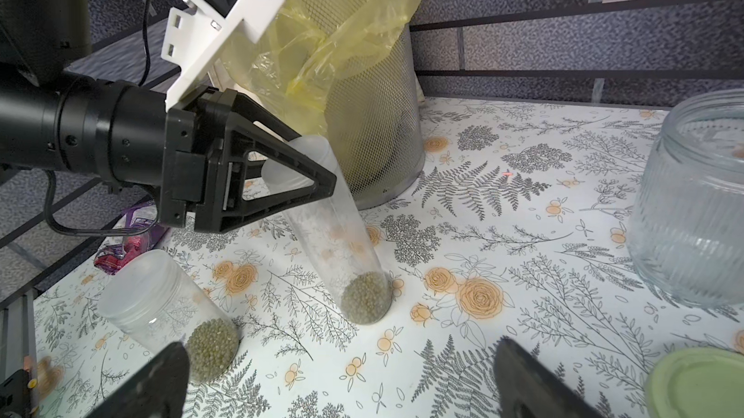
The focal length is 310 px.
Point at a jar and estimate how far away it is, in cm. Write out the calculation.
Location: (703, 220)
Edge pixels: (701, 95), (701, 306)
Span in pixels = 306 - 95 = 211 px
Actual span ≈ 14.7 cm
Distance = focal length * actual span / span in pixels = 310 * 14.7 / 211 = 21.6 cm
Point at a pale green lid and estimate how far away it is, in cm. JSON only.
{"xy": [699, 415], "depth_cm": 19.1}
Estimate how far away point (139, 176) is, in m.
0.19
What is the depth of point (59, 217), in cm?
57.7
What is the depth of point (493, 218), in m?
0.35
